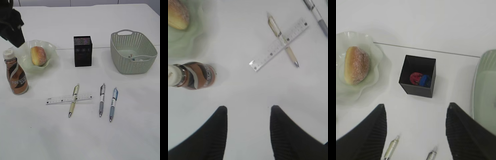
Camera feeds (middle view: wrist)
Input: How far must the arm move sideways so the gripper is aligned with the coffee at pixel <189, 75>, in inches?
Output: 3.9 inches left
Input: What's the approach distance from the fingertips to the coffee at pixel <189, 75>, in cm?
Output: 15.4 centimetres
